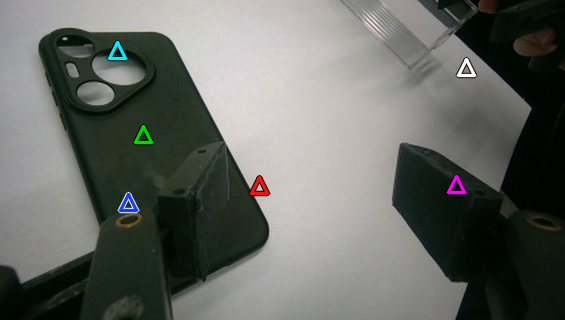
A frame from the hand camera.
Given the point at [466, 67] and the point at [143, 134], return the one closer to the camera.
The point at [143, 134], it seems.

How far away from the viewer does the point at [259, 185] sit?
It's roughly 189 mm from the lens.

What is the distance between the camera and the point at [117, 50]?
Roughly 181 mm from the viewpoint.

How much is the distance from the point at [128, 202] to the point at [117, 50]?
About 103 mm.

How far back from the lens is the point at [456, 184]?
The depth is 74 mm.

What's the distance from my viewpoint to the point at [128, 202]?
It's about 141 mm away.

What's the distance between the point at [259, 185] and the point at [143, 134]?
Approximately 75 mm.

